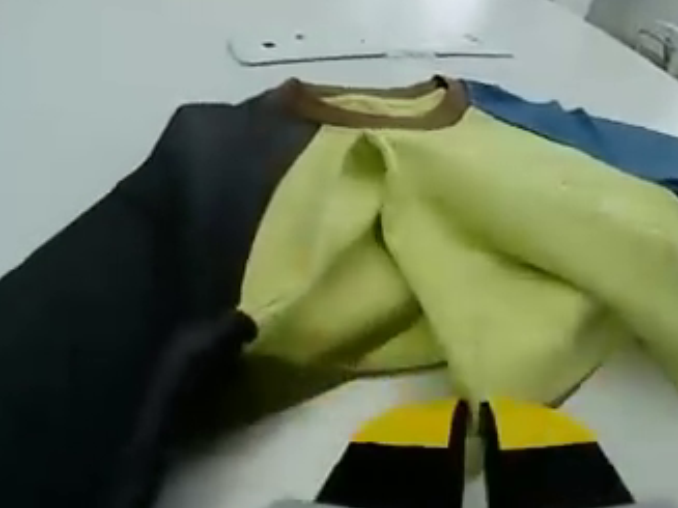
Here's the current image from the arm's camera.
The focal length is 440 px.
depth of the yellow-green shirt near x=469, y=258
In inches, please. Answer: Roughly 6.6 inches from the viewpoint.
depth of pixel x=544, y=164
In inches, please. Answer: Roughly 10.1 inches from the viewpoint.
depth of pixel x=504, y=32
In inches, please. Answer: Roughly 18.6 inches from the viewpoint.
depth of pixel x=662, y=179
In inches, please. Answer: Roughly 10.5 inches from the viewpoint.
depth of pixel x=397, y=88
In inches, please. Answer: Roughly 11.9 inches from the viewpoint.
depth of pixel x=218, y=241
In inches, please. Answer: Roughly 7.1 inches from the viewpoint.
